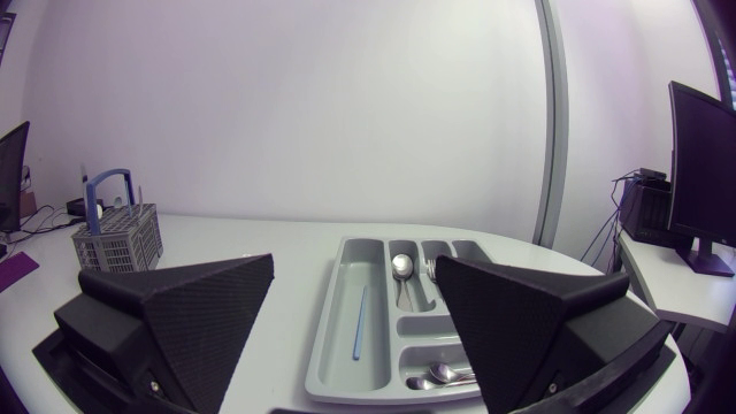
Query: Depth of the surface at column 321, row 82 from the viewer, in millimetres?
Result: ~732 millimetres.
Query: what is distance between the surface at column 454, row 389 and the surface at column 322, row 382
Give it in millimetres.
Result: ~133 millimetres.
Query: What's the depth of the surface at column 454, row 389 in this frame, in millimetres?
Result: ~186 millimetres.
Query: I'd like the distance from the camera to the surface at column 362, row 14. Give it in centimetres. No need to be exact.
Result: ~68 centimetres.
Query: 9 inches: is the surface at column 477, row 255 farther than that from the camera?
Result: Yep.
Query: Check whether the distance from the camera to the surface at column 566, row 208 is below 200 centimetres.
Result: Yep.
